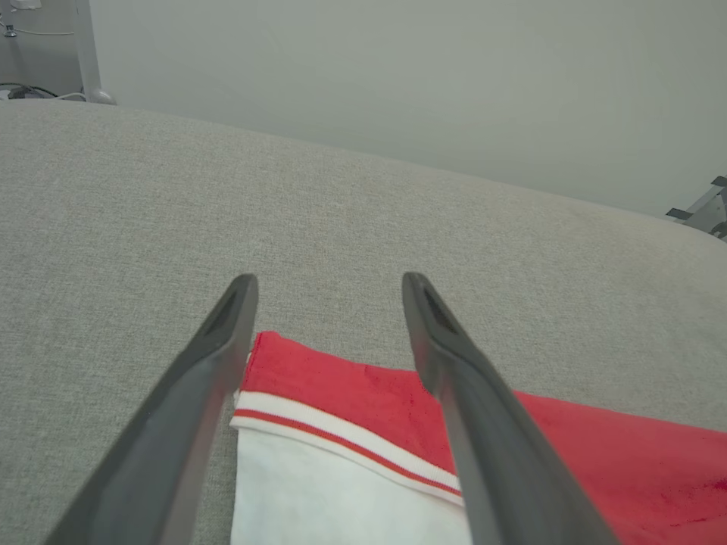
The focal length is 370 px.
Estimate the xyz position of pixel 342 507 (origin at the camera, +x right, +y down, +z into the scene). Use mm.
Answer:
(-10, 108, 170)

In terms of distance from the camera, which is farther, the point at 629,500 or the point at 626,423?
the point at 626,423

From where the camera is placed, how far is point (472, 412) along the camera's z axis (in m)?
0.070

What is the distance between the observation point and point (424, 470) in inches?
7.52

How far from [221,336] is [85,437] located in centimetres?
14.6

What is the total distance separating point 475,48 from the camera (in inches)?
22.03

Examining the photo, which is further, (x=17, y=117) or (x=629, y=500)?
(x=17, y=117)

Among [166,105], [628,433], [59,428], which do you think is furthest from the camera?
[166,105]

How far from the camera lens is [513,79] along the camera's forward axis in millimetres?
601

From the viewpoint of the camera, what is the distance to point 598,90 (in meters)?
0.629

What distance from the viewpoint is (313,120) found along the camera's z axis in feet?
2.033

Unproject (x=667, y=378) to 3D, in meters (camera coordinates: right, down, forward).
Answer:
(0.240, 0.084, 0.318)

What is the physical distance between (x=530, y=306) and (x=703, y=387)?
160 millimetres

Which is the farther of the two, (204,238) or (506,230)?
(506,230)

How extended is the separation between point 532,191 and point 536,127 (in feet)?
0.737

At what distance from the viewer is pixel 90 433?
0.523 feet

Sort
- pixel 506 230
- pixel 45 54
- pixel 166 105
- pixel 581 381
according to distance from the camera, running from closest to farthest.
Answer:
pixel 581 381, pixel 506 230, pixel 166 105, pixel 45 54

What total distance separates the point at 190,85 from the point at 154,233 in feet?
1.435

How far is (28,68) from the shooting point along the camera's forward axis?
0.942 meters

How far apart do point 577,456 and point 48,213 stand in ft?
1.228

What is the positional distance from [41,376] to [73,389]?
0.061 feet

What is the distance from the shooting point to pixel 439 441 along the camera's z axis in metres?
0.205

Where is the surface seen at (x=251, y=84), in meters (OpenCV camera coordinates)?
(-0.178, -0.304, 0.562)
